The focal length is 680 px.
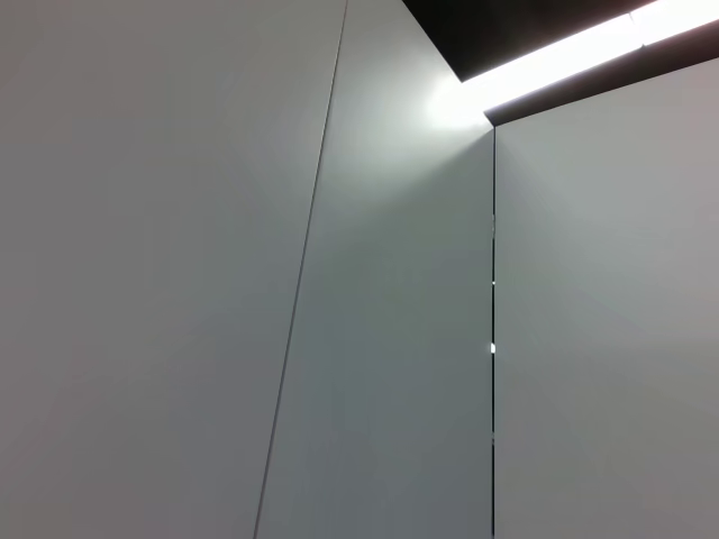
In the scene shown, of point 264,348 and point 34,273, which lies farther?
point 264,348

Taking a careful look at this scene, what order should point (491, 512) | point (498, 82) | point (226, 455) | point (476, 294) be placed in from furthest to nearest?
1. point (498, 82)
2. point (476, 294)
3. point (491, 512)
4. point (226, 455)

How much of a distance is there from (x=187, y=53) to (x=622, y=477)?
0.663 metres

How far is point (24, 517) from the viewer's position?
383 mm

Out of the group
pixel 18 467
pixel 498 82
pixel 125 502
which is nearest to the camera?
pixel 18 467

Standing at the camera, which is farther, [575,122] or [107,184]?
[575,122]

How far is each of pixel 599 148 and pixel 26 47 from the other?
0.824 m

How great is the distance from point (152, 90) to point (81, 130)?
3.10 inches

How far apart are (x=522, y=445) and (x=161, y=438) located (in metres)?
0.581

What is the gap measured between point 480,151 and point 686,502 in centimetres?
59.4

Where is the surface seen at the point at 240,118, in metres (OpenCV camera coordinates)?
(-0.097, -0.135, 0.601)

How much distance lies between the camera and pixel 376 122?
2.692ft

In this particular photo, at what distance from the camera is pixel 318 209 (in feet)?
2.238

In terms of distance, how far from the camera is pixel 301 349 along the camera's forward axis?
0.618 metres

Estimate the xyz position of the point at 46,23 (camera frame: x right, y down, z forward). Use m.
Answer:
(-0.200, -0.164, 0.454)

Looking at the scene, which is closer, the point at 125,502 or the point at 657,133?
the point at 125,502

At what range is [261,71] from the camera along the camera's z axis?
0.639 m

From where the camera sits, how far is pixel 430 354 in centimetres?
83.2

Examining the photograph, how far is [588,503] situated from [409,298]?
32.5 cm

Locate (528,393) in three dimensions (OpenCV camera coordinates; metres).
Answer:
(0.241, 0.166, 0.938)

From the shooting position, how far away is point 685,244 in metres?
0.873

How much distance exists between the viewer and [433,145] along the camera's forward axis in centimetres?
95.4

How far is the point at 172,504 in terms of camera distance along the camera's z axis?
1.527 feet
